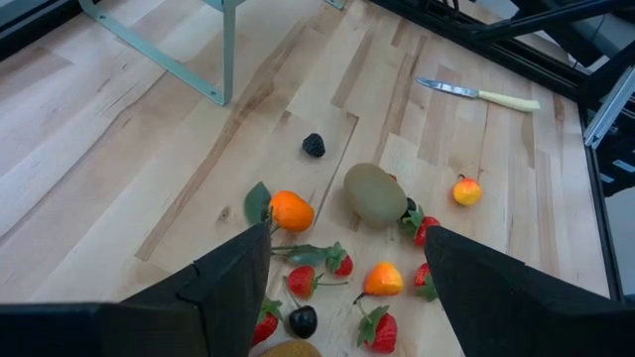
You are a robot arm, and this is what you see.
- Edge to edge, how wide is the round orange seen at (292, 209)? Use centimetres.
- ~4.2 cm
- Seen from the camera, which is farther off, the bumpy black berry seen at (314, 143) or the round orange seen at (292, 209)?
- the bumpy black berry
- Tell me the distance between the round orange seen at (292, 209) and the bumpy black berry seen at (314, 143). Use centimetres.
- ~10.0 cm
